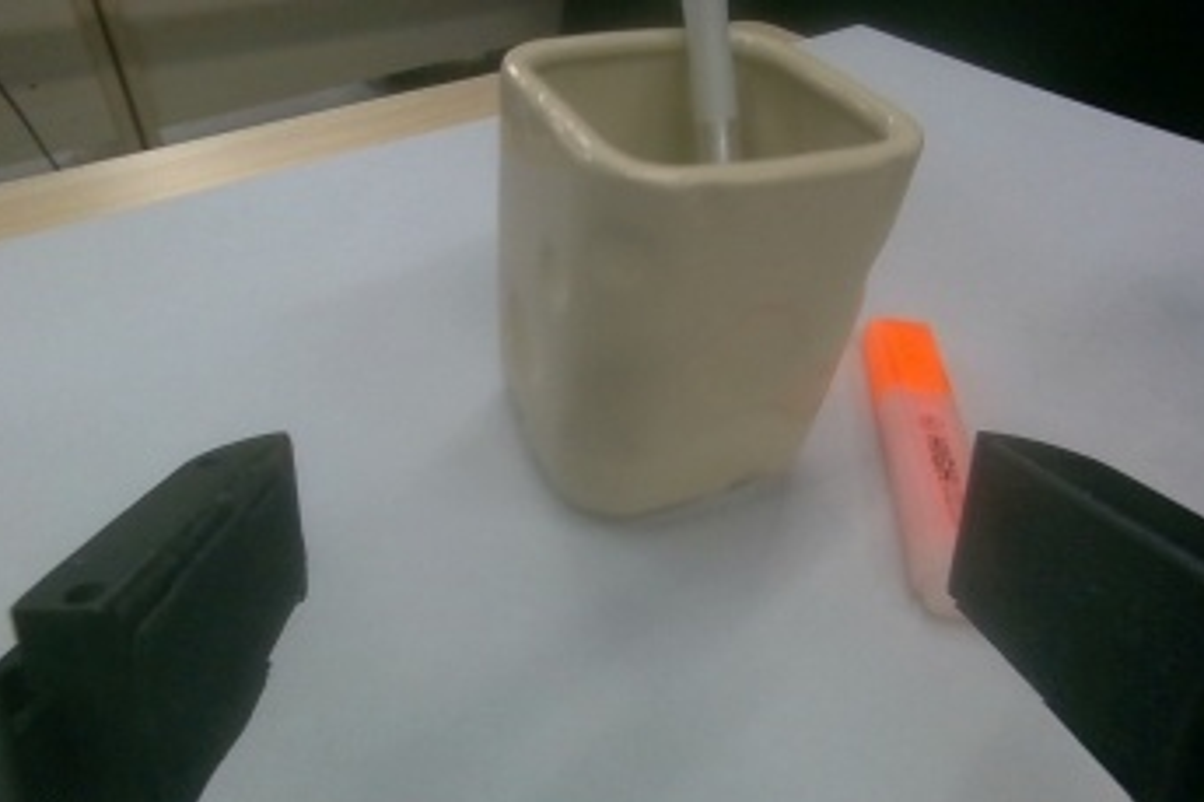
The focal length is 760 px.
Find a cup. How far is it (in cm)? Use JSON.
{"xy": [687, 264], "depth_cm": 15.5}
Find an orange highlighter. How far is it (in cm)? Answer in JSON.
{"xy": [922, 436], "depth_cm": 23.3}
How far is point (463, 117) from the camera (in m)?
0.47
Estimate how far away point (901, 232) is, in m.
0.35
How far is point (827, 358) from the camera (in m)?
0.20
